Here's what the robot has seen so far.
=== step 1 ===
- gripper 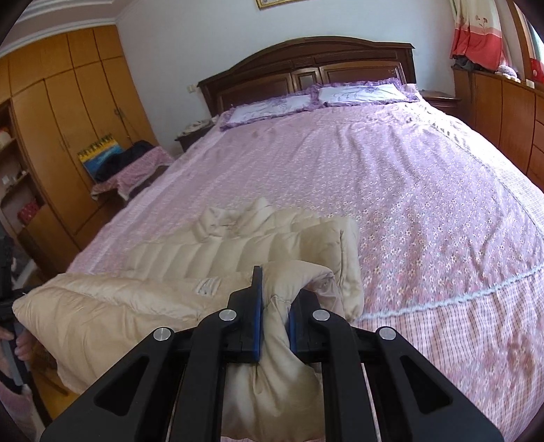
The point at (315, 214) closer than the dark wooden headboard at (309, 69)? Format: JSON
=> {"estimate": true}
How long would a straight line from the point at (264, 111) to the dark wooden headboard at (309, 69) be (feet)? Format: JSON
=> {"estimate_ft": 2.0}
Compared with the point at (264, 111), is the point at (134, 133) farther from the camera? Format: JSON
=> {"estimate": true}
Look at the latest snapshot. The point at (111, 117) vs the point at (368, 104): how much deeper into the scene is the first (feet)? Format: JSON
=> {"estimate_ft": 1.6}
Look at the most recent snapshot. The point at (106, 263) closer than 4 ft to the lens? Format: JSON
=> {"estimate": true}
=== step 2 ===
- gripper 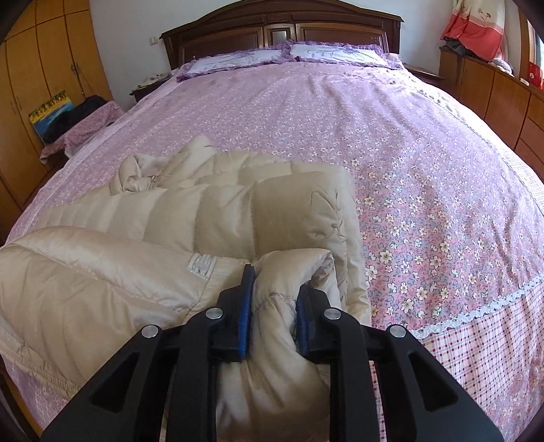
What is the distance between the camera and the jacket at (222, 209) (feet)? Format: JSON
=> {"estimate_ft": 0.5}
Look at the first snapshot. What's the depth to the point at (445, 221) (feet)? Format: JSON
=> {"estimate_ft": 1.0}
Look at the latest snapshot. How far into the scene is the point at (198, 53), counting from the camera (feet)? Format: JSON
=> {"estimate_ft": 4.3}
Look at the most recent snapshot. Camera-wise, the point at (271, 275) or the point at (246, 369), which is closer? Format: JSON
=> {"estimate": "point at (246, 369)"}
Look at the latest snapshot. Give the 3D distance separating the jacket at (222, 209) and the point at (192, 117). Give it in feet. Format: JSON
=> {"estimate_ft": 1.5}
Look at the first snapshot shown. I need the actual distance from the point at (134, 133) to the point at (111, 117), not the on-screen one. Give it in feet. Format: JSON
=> {"estimate_ft": 1.2}
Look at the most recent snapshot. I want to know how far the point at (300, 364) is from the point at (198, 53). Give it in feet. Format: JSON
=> {"estimate_ft": 6.6}
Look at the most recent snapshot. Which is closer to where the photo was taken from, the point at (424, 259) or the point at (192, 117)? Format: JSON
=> {"estimate": "point at (424, 259)"}
